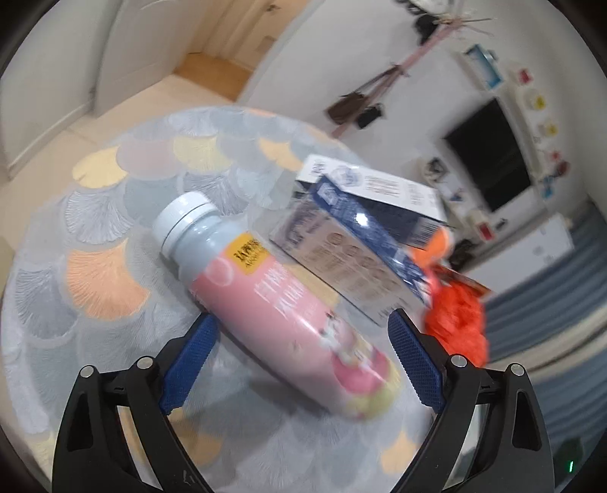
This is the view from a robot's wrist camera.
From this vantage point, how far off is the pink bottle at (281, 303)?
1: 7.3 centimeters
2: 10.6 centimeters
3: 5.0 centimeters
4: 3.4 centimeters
2
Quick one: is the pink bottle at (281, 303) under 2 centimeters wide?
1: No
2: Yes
1
